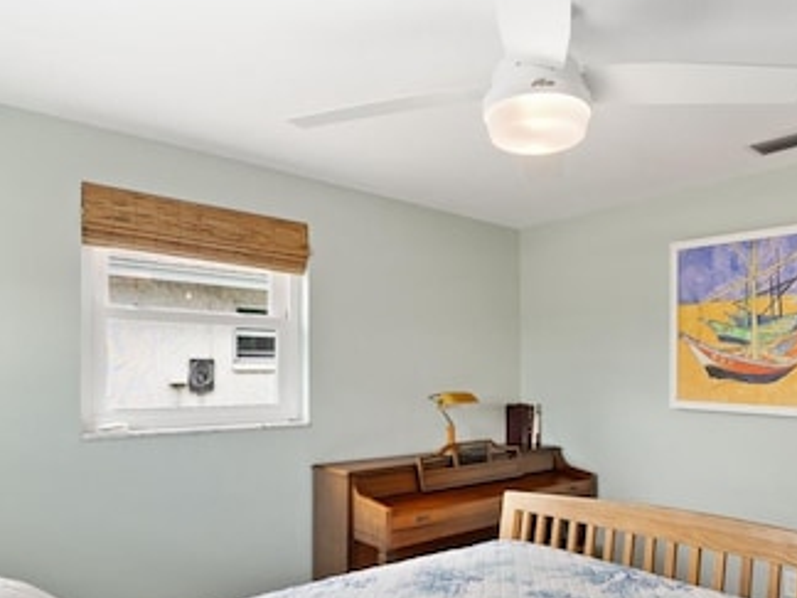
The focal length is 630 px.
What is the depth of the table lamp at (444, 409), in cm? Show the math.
Edges: (452, 390), (452, 449)
Physical span: about 32.6 cm
Span in the image = 449 - 390 = 59 px
Distance from the camera = focal length * physical span / span in the image = 630 * 32.6 / 59 = 348.1 cm
